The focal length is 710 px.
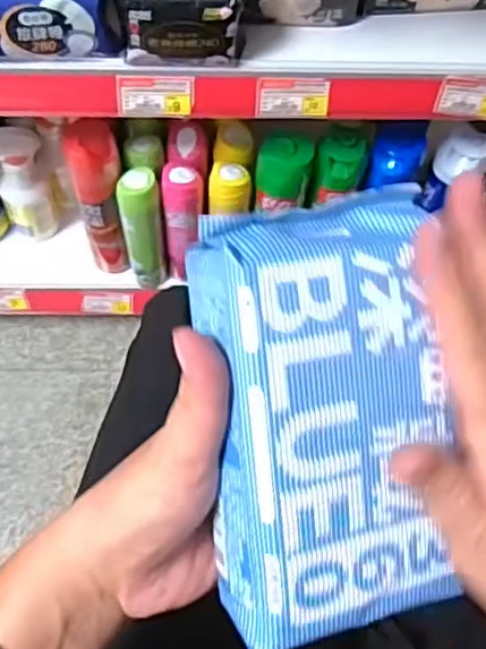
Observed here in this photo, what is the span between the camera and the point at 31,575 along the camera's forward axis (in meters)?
0.287

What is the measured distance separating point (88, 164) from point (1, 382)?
0.403 m

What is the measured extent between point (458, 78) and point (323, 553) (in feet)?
1.783

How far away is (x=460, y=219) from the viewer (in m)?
0.272

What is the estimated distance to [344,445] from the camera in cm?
26.0

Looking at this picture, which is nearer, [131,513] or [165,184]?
[131,513]

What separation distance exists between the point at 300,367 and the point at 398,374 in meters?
0.041

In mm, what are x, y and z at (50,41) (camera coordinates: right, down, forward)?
(-173, -255, 616)

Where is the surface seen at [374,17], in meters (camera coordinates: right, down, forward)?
(0.133, -0.312, 0.698)

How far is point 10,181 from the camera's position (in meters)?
0.892

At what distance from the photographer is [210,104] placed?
2.187 feet

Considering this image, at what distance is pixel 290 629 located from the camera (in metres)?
0.265

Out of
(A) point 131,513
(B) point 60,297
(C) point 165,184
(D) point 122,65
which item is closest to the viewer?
(A) point 131,513

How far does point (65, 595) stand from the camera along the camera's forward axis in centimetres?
28.4

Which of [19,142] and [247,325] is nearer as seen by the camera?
[247,325]

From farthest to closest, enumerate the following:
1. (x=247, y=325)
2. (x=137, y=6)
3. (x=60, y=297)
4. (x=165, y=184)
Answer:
(x=60, y=297), (x=165, y=184), (x=137, y=6), (x=247, y=325)

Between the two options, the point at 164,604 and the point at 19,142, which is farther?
the point at 19,142

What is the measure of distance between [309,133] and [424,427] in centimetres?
56.3

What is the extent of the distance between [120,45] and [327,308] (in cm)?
48.9

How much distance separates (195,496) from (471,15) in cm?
65.2

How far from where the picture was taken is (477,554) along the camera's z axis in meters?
0.259

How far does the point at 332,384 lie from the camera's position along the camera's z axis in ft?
0.836

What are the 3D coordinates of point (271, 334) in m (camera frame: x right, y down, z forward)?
(0.010, 0.003, 0.243)
